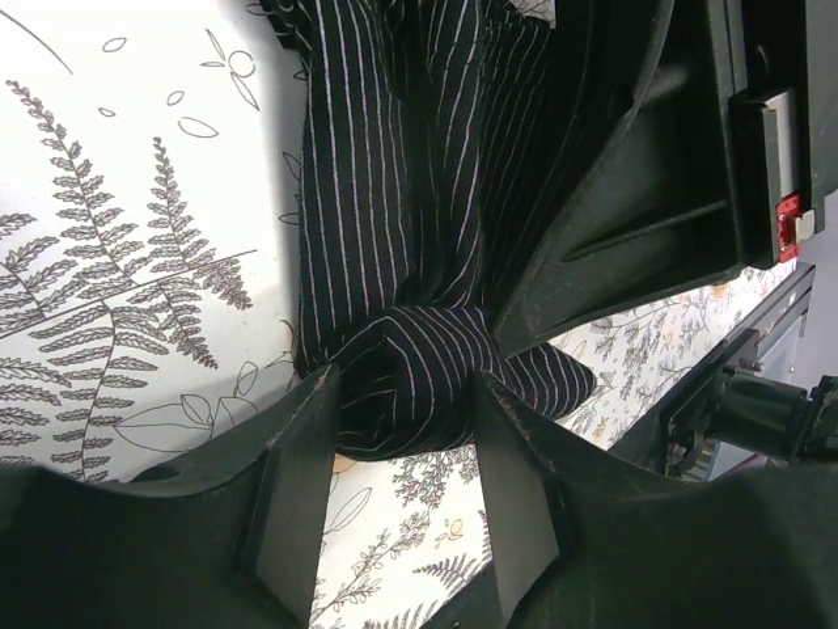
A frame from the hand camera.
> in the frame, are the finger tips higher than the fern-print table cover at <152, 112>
no
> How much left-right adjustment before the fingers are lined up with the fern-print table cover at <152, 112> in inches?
left: 2.3 inches
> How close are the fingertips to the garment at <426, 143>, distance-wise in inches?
2.9 inches
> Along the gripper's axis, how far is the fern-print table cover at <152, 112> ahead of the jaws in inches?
1.3 inches
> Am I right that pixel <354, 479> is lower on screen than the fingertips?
yes
